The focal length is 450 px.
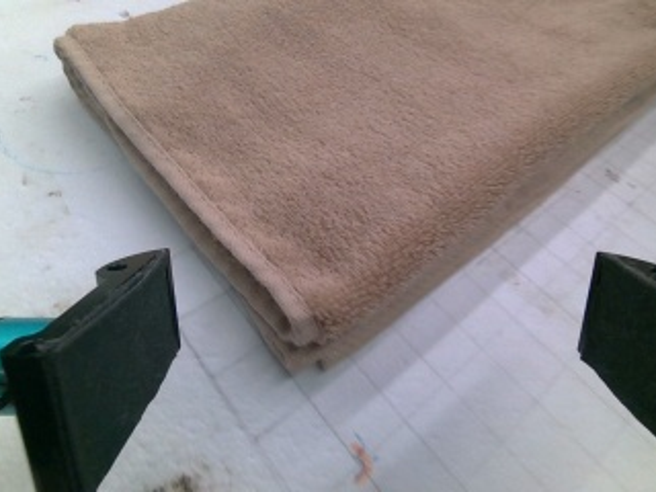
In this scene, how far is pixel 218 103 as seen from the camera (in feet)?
0.599

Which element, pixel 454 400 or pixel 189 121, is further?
pixel 189 121

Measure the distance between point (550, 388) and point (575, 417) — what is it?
11mm

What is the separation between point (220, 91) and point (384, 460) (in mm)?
153

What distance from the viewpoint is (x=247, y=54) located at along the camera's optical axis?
0.662 ft

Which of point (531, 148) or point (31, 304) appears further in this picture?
point (531, 148)

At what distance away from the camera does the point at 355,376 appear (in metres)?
0.144

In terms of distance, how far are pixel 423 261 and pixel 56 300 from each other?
124 mm

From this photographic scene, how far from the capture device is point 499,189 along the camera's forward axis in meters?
0.176

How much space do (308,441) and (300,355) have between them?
25 millimetres

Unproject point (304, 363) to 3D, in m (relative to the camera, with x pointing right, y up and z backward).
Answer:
(-0.007, -0.037, -0.141)

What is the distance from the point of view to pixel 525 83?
0.704ft

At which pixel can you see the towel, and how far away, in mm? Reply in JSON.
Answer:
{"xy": [392, 154], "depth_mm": 174}

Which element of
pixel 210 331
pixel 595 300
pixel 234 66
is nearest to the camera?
pixel 595 300

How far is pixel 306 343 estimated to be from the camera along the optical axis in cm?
13.3

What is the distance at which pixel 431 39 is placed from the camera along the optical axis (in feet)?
0.766

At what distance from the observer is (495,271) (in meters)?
0.176

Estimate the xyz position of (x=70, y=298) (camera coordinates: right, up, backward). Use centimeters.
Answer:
(-8.6, -1.8, -15.0)
